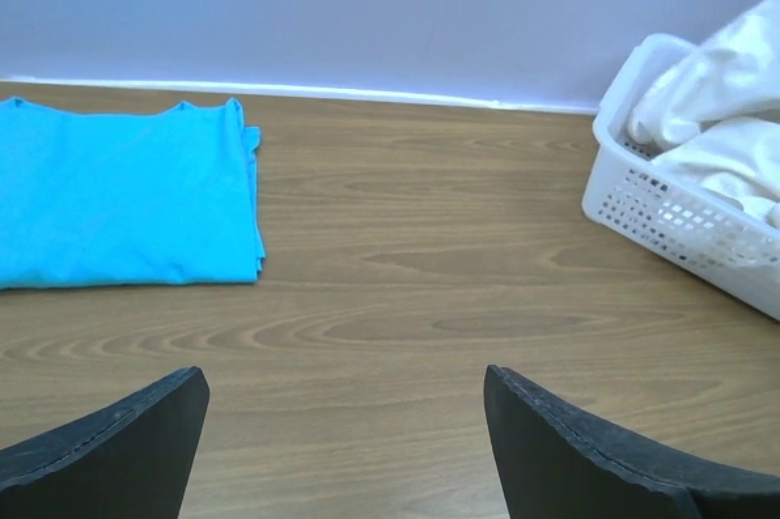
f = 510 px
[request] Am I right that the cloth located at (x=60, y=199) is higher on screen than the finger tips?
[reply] Yes.
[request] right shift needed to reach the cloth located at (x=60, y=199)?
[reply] no
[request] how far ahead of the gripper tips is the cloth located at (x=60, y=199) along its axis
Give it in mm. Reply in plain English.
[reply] The remaining forward travel before the fingers are even with the cloth located at (x=60, y=199) is 264 millimeters.
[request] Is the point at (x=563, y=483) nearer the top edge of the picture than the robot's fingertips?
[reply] No.
